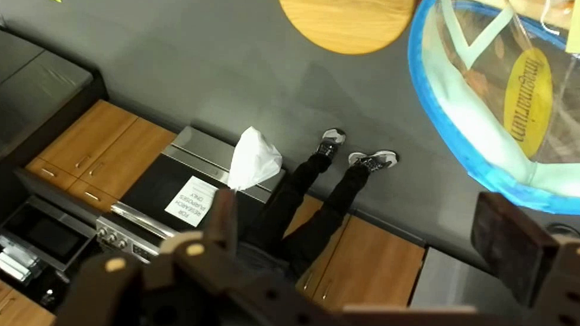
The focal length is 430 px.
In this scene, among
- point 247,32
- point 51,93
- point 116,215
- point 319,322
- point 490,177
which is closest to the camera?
point 319,322

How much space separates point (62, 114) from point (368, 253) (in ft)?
6.812

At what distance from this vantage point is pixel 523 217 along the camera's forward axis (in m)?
0.138

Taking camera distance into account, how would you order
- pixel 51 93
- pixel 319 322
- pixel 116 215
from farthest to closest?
1. pixel 51 93
2. pixel 116 215
3. pixel 319 322

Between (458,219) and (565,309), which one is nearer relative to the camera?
(565,309)

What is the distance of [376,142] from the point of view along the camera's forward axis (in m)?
2.204

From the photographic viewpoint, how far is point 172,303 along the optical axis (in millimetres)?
111

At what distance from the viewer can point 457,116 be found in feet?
1.230

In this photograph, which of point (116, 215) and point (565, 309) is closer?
point (565, 309)

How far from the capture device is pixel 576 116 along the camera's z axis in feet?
1.469

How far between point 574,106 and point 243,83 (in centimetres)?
198.7

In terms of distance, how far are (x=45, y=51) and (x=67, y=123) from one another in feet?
1.978

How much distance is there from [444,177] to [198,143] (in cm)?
147.4

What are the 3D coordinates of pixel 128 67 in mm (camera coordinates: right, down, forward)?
(-1023, -606, 2725)

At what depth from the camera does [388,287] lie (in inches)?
92.44

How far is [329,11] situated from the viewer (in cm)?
101.8

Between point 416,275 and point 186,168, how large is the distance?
145.5 cm

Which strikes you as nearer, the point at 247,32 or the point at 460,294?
the point at 247,32

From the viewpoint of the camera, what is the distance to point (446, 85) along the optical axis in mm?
363

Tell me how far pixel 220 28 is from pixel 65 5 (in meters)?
1.140

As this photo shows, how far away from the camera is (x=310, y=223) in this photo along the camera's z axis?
1.952 meters

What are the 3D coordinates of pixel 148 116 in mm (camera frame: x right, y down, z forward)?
(-988, -327, 3000)

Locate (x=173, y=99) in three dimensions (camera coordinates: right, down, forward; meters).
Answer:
(-0.741, -0.406, 2.734)
